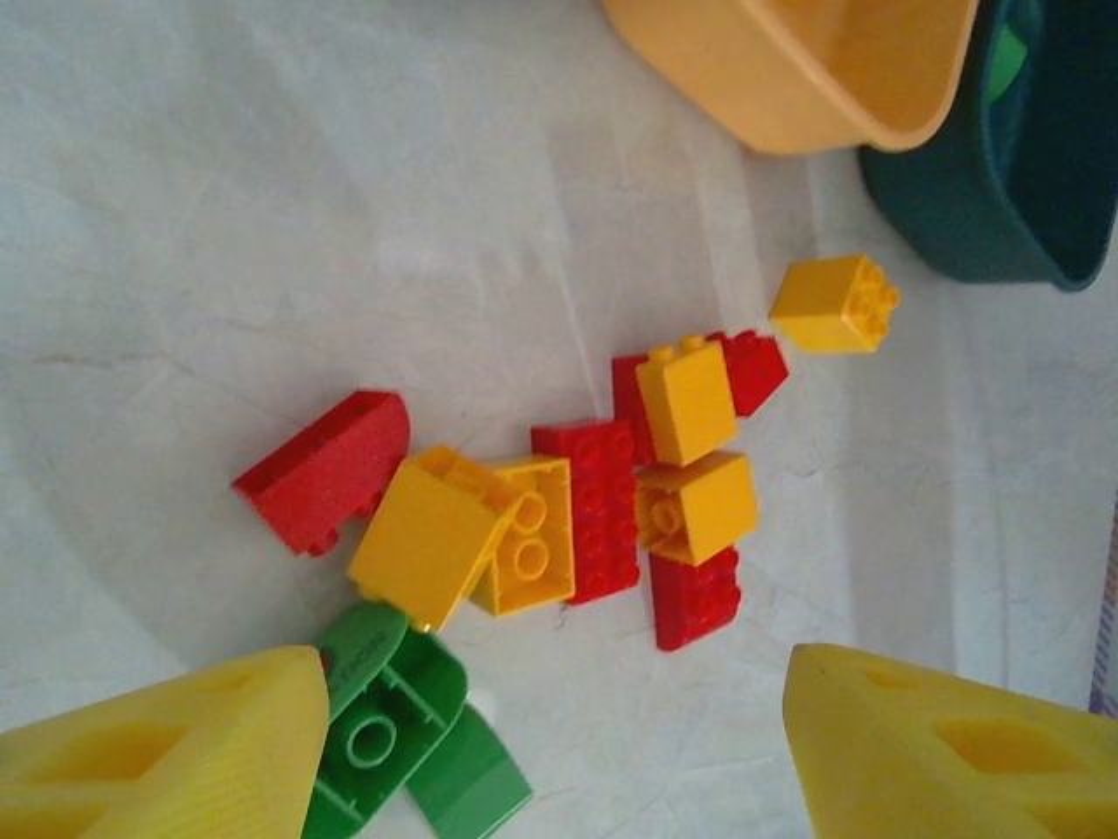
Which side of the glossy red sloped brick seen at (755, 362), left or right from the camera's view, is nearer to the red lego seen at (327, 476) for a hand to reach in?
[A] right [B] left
B
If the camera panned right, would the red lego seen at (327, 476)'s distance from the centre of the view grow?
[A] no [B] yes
B
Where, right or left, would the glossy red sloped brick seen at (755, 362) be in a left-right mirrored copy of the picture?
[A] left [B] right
A
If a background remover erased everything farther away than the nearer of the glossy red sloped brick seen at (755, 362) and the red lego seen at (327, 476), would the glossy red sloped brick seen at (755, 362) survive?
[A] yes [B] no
B
